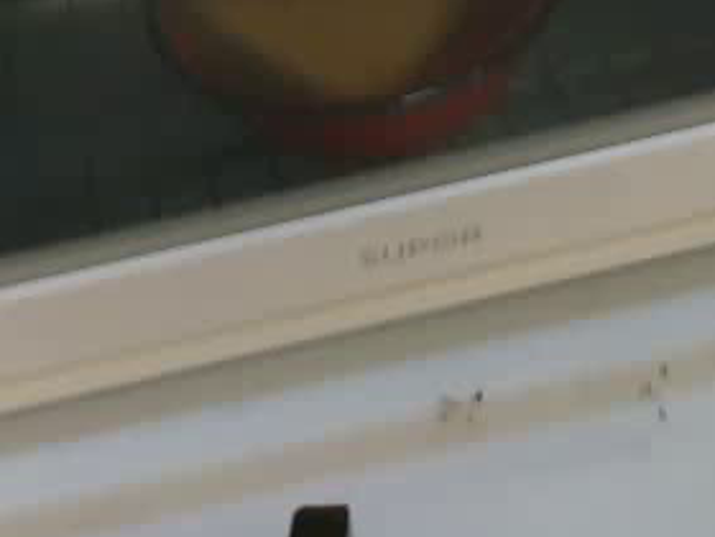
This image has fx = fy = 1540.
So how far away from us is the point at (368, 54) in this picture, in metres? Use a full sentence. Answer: In camera coordinates, the point at (368, 54) has a depth of 0.497 metres.
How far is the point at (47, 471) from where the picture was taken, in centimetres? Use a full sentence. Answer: The distance between the lens and the point at (47, 471) is 56.0 centimetres.
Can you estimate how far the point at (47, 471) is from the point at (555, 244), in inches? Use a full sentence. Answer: Going straight from the point at (555, 244) to the point at (47, 471) covers 7.9 inches.
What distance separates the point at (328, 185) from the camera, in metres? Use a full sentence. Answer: The z-distance from the camera to the point at (328, 185) is 0.523 metres.
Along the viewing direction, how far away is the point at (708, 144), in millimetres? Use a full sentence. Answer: Along the camera's viewing axis, the point at (708, 144) is 533 millimetres out.
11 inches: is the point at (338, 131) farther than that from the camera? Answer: yes
